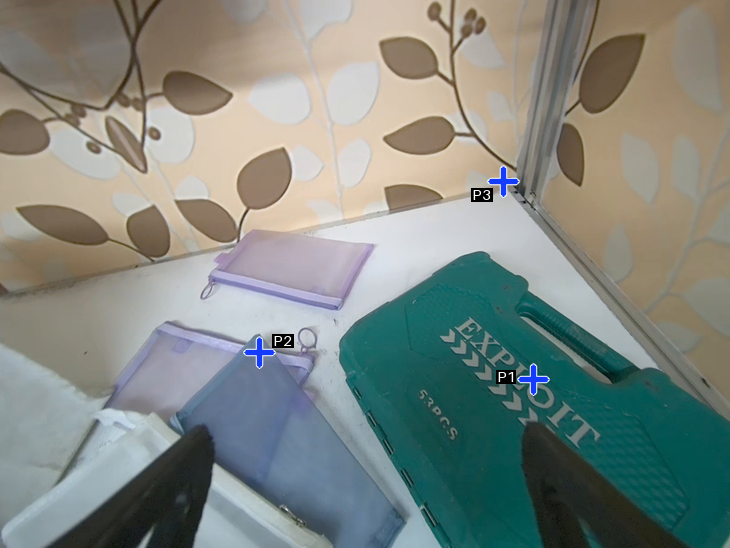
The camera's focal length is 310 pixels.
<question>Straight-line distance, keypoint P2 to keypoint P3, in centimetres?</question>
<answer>48.0</answer>
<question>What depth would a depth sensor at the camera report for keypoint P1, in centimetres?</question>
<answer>24.1</answer>
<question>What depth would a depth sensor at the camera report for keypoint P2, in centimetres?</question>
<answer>32.7</answer>
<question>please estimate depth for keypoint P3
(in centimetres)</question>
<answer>54.6</answer>
